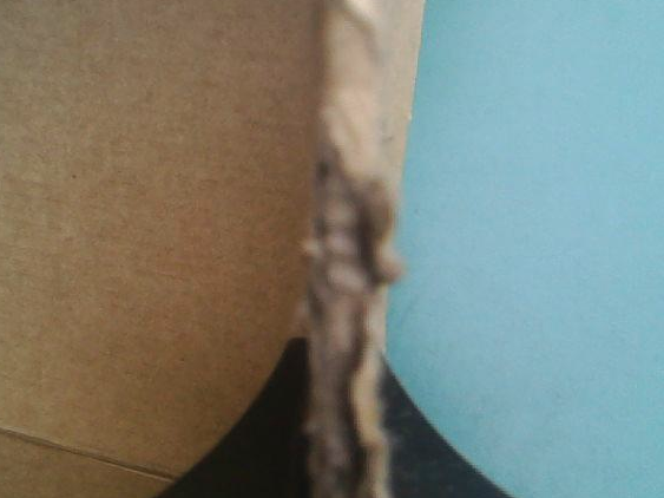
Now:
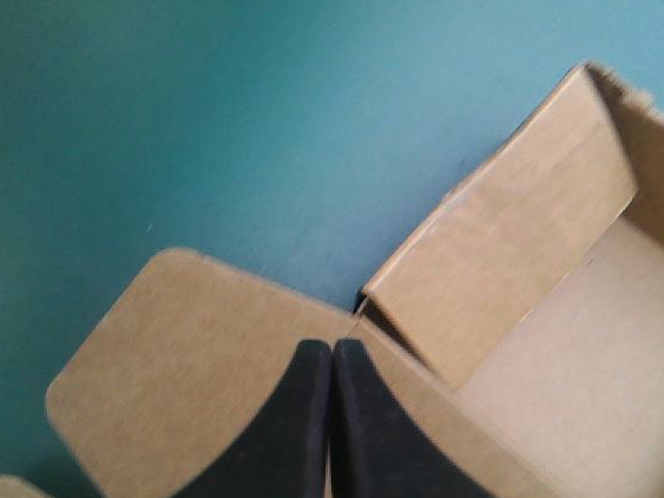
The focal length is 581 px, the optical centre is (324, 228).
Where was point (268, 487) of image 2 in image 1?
on the gripper
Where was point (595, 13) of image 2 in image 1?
out of view
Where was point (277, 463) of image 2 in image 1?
on the gripper
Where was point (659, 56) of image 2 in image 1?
out of view
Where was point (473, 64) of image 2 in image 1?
out of view
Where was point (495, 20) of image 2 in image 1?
out of view
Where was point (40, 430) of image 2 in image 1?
out of view
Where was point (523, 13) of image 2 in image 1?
out of view
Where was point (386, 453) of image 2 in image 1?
on the gripper
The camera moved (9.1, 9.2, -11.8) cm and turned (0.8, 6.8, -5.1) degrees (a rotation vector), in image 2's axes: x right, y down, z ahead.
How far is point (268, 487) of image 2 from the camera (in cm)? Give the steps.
Match in image 1: it moves with the camera, so can't triangulate
Depth by eye ≈ 6.9 cm
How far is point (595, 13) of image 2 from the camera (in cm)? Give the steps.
Match in image 1: out of view, so can't triangulate
Depth by eye ≈ 46.5 cm
